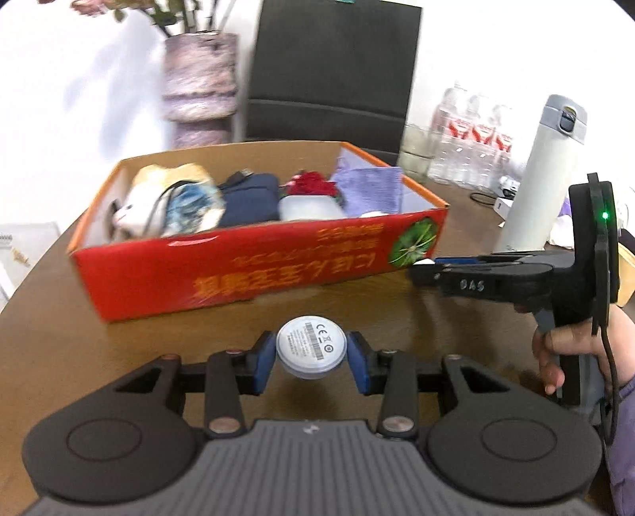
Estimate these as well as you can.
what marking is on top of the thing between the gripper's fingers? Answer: a barcode with small printed text
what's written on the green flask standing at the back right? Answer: the flask is white with a grey lid, not green.
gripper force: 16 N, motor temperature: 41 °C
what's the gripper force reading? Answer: 16 N
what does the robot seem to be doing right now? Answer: gripping a small round white-lidded container
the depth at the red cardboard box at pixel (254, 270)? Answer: 21.5 centimeters
